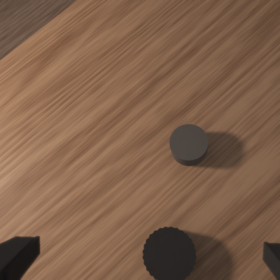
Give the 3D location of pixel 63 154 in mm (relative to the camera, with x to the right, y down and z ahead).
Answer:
(-81, 16, 327)

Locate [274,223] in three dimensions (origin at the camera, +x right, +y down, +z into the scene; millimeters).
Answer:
(118, 73, 270)

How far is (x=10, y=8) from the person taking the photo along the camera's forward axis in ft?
4.753

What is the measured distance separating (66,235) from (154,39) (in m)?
0.232

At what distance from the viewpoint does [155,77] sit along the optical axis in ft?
1.114

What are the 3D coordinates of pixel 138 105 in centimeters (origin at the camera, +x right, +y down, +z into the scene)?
(-0.2, -3.7, 33.2)

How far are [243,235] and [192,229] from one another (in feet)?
0.145

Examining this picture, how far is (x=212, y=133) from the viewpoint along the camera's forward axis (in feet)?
1.007

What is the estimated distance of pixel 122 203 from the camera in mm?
299

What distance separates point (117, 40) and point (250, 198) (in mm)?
230

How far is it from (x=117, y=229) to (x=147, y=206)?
0.035m

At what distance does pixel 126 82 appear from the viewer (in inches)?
13.53

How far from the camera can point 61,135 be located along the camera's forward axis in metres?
0.335

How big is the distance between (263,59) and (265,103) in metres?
0.051

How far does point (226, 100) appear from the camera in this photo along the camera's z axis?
1.038 feet

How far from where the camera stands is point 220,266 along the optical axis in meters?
0.266

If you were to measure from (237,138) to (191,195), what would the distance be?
7.3 centimetres

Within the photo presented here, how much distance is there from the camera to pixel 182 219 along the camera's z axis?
284 millimetres
